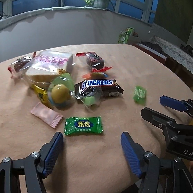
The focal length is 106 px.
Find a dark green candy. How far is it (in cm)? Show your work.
Pixel: (83, 126)
Opposite edges: (64, 126), (102, 124)
Size in pixels = √((102 - 64)² + (126 - 124)²) = 38 px
Physical size ≈ 4.8 cm
Depth = focal length × physical size / size in pixels = 106 × 4.8 / 38 = 13.4 cm
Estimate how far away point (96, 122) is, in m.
0.135
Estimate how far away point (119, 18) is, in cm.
65.7
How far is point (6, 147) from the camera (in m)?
0.097
